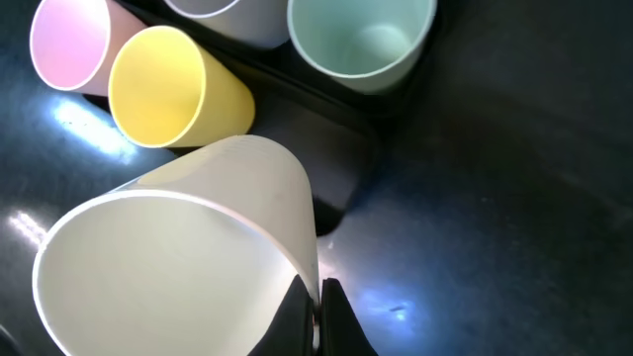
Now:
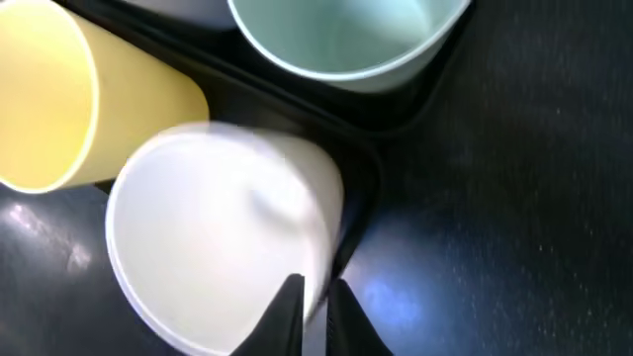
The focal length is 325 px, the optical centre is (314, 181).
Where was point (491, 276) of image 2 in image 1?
[451, 221]
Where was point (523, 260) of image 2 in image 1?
[473, 209]
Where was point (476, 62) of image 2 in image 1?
[439, 76]
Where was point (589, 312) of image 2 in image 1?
[516, 243]
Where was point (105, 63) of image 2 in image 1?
[208, 71]
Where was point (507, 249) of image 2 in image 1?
[462, 201]
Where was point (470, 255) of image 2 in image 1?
[437, 207]
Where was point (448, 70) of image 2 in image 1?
[421, 81]
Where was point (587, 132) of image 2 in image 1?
[511, 121]
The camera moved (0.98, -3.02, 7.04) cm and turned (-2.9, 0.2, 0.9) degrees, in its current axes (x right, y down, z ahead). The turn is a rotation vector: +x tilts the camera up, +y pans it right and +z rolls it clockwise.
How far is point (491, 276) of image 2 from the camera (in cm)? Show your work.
In image 1: (451, 221)
Lens distortion: small
Without the rotation = (451, 221) rotated by (2.9, -0.2, -0.9) degrees = (449, 202)
Disparity in y = 202 - 276 = -74 px
Pixels from centre = 202 - 181 = 21 px
Depth = (focal length × move down - pixels from centre × move ahead) / disparity = (325 × (-3.02) - 21 × 7.04) / (-74) = (-981.5 - 147.84) / (-74) = -1129.34 / (-74) = 15.3 cm
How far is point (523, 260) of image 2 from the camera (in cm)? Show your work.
In image 1: (473, 209)
Lens distortion: small
Without the rotation = (473, 209) rotated by (2.9, -0.2, -0.9) degrees = (471, 190)
Disparity in y = 190 - 260 = -70 px
Pixels from centre = 190 - 181 = 9 px
Depth = (focal length × move down - pixels from centre × move ahead) / disparity = (325 × (-3.02) - 9 × 7.04) / (-70) = (-981.5 - 63.36) / (-70) = -1044.86 / (-70) = 14.9 cm
